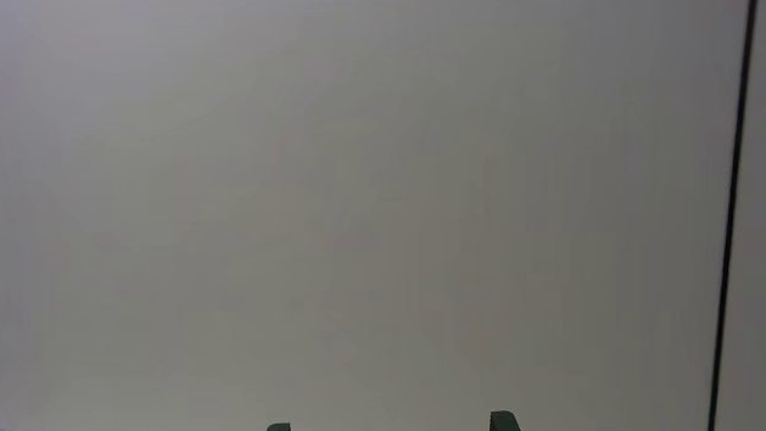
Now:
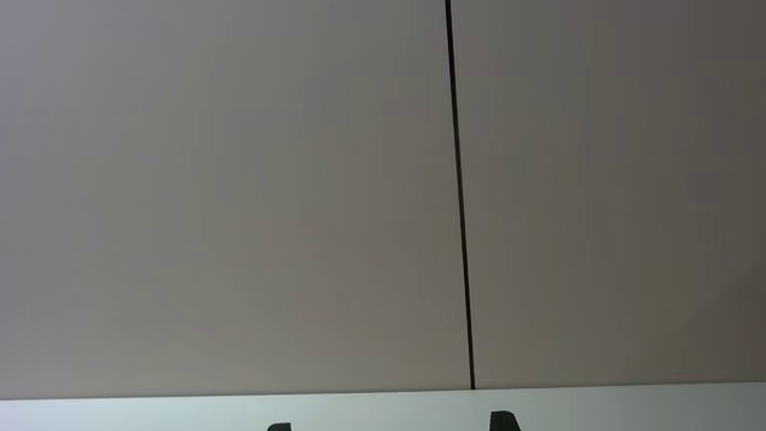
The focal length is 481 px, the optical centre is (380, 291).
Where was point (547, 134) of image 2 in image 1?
out of view
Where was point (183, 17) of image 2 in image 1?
[393, 73]
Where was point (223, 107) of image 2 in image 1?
[420, 173]
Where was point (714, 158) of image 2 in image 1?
out of view
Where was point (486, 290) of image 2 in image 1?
out of view
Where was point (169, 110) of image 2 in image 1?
[358, 172]
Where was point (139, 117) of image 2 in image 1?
[323, 178]
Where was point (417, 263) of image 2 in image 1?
[641, 386]
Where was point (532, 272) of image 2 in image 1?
out of view
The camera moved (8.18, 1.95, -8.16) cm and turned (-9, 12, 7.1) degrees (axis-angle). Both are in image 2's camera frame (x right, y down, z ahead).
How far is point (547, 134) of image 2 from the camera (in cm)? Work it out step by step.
In image 1: out of view, so can't triangulate
Estimated depth ≈ 40.1 cm
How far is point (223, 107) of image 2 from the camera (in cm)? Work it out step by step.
In image 1: (420, 173)
Lens distortion: small
Without the rotation = (420, 173) rotated by (9, -12, -7.1) degrees = (297, 90)
Parallax in x = 297 - 223 = 74 px
Pixels from centre = 297 - 380 = -83 px
Depth = (focal length * move right - pixels from centre * move ahead) / parallax = (481 * 8.18 - (-83) * (-8.16)) / 74 = (3934.58 - 677.28) / 74 = 3257.3 / 74 = 44.0 cm
